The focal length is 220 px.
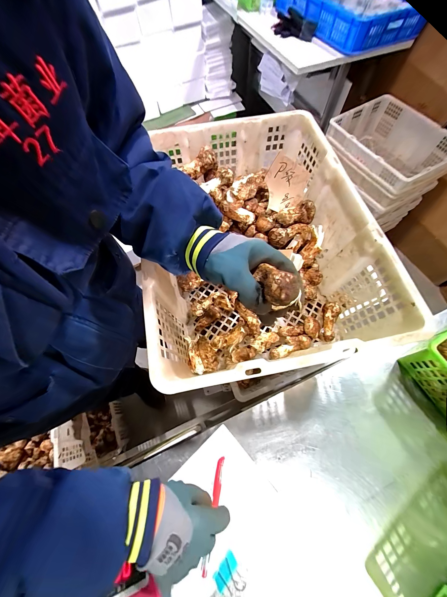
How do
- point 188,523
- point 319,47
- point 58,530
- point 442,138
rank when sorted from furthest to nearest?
point 319,47, point 442,138, point 188,523, point 58,530

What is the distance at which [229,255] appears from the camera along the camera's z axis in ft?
0.810

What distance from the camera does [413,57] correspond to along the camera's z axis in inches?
38.33

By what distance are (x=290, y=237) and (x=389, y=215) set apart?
105.7 cm

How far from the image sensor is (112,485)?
256 mm

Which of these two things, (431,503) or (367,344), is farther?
(431,503)

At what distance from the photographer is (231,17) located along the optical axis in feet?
4.353

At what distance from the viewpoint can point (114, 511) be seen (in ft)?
0.789

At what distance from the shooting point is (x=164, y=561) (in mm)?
251

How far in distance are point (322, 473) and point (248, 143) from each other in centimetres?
66.3

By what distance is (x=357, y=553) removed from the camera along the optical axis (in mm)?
338

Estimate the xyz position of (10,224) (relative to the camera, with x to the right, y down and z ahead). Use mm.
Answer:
(-143, -49, 147)

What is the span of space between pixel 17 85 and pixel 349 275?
44.1cm

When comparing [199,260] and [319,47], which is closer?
[199,260]

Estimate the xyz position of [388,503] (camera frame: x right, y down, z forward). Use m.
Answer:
(0.265, 0.329, 0.351)

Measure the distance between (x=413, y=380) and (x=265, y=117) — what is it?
0.609 meters

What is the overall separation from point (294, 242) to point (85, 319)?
0.400m

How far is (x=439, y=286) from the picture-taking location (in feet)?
4.279

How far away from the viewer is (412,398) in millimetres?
421

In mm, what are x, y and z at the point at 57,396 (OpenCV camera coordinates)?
(-242, 144, 320)

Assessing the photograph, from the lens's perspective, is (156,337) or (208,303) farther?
(208,303)

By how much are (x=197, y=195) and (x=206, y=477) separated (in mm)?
441

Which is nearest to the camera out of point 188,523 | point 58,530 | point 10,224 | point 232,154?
point 10,224
